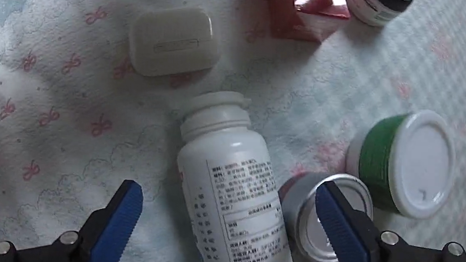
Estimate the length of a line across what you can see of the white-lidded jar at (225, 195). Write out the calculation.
True span ≈ 4.7 cm
Edge pixels: (186, 205), (275, 184)
Span in pixels = sqrt((275 - 186)^2 + (205 - 184)^2) = 91 px
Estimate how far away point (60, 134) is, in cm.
14.0
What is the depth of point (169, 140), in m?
0.153
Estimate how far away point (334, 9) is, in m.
0.142
